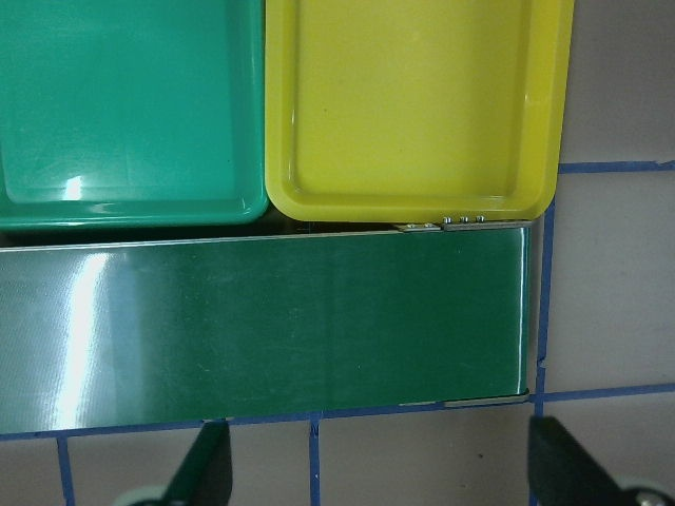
Input: Fingertips to the yellow tray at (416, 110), what's the distance?
(A) 68cm (B) 35cm
Output: (B) 35cm
